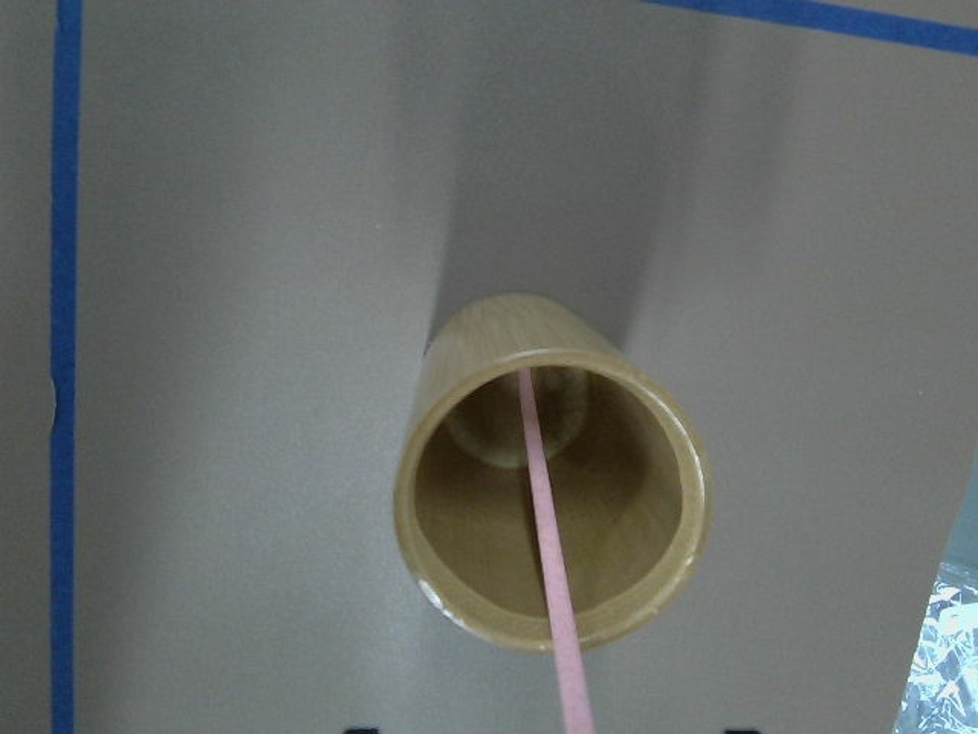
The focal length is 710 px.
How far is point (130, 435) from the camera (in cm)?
29.7
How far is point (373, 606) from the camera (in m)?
0.320
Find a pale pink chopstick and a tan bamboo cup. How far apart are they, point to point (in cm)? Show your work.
Pale pink chopstick: at (575, 704), depth ≈ 16.3 cm
Tan bamboo cup: at (630, 474), depth ≈ 23.1 cm
Difference in the image plane ≈ 5.0 cm
Depth difference = 23.1 - 16.3 = 6.8 cm
Distance = √(difference in the image plane² + depth difference²) = √(5.0² + 6.8²) = 8.4 cm
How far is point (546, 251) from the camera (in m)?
0.289
